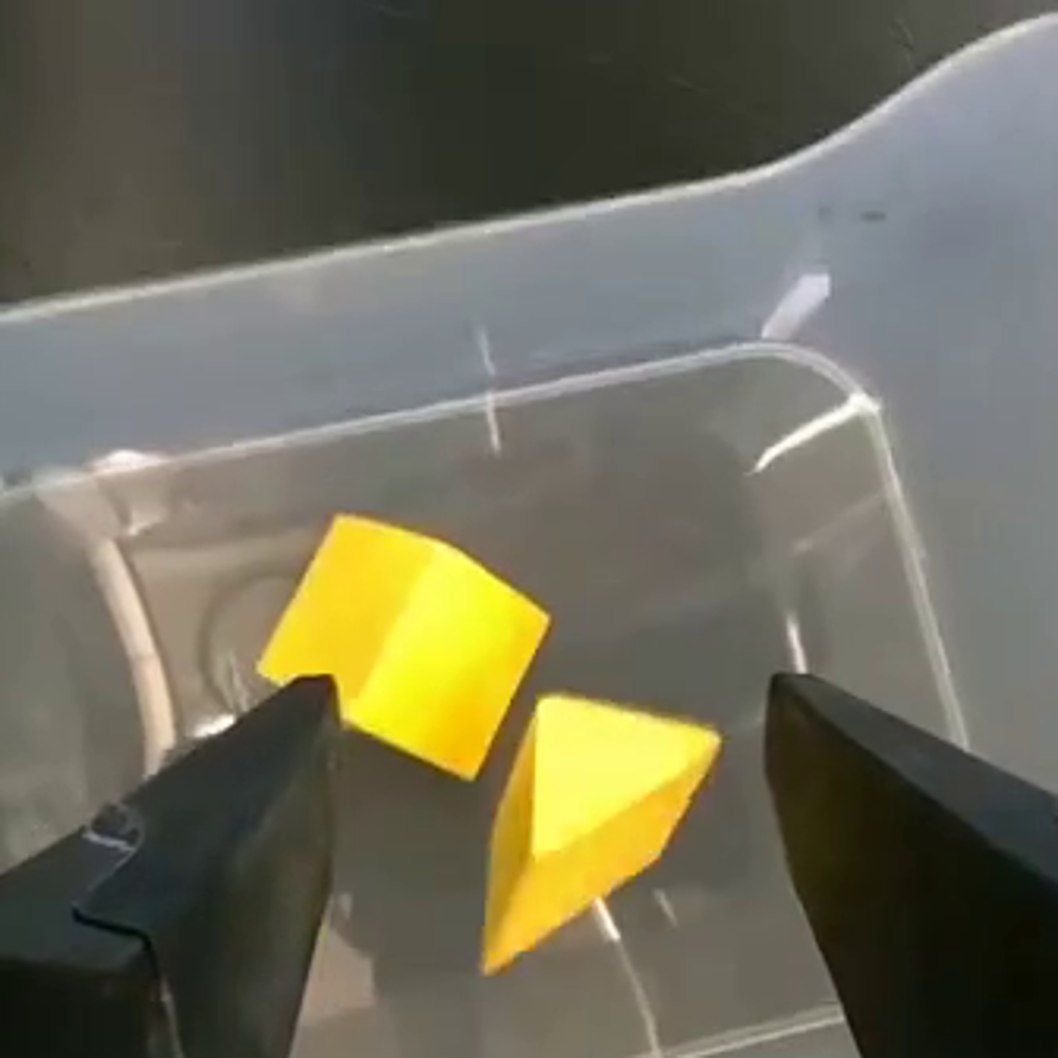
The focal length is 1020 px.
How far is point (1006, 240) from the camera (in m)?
0.155
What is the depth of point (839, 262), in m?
0.179
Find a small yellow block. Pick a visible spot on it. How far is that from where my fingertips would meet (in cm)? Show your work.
Where the fingertips would meet: at (579, 729), depth: about 10.9 cm
Small yellow block: at (410, 625), depth: about 16.4 cm
Forward = object depth - fingertip depth = 16.4 - 10.9 = 5.5 cm
Right of the fingertips: about -2.2 cm
Down from the fingertips: about -0.7 cm
Straight-line distance = sqrt(forward^2 + right^2 + down^2) = sqrt(5.5^2 + (-2.2)^2 + (-0.7)^2) = 6.0 cm
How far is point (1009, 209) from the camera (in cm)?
15.1
